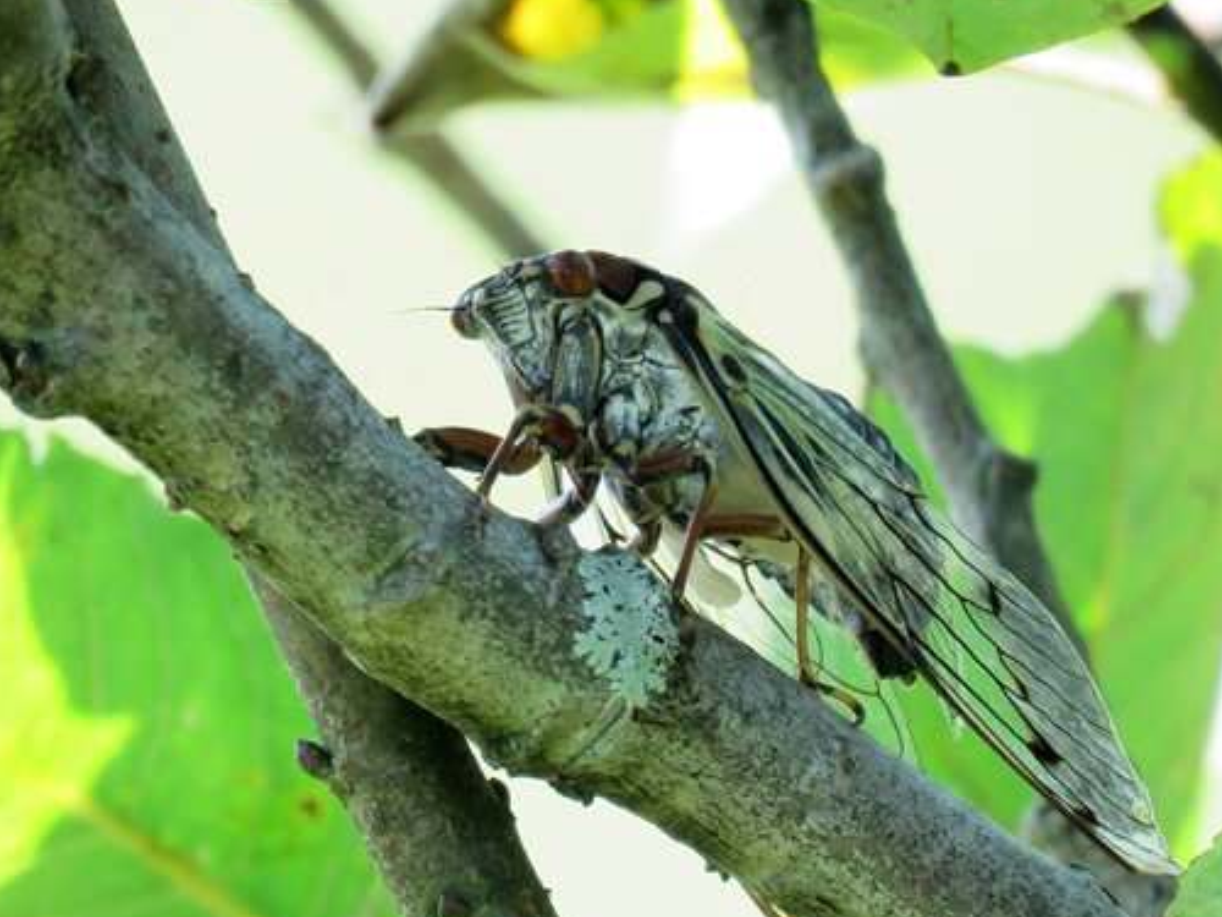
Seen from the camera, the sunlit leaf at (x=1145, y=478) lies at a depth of 23cm.
